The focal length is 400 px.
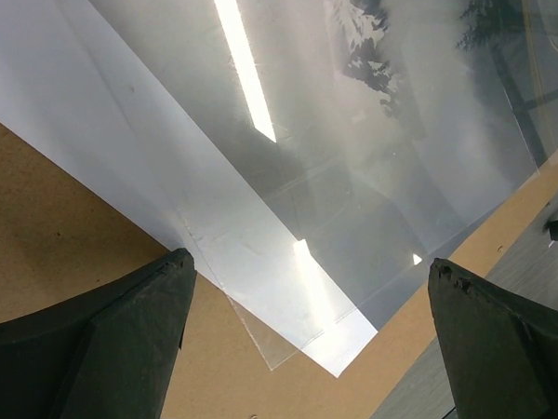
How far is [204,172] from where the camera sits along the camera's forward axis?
14.2cm

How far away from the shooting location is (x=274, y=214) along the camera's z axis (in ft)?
0.543

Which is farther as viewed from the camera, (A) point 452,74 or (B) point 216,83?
(A) point 452,74

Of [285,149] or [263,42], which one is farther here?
[285,149]

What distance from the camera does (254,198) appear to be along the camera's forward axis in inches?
6.19

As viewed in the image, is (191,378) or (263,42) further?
(191,378)

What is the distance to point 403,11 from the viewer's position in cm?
15.0

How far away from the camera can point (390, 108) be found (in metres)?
0.169

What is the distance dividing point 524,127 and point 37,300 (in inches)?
10.02

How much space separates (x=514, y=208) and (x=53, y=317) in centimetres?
27.6

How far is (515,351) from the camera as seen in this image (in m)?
0.079

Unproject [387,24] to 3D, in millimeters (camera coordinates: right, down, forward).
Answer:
(41, -70, 149)

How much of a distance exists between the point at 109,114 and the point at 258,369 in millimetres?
143

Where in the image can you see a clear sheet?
(269, 346)

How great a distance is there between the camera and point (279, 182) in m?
0.159

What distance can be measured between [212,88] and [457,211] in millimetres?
167

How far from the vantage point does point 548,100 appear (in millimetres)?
226

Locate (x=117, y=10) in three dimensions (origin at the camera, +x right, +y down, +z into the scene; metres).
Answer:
(-0.042, -0.052, 0.109)
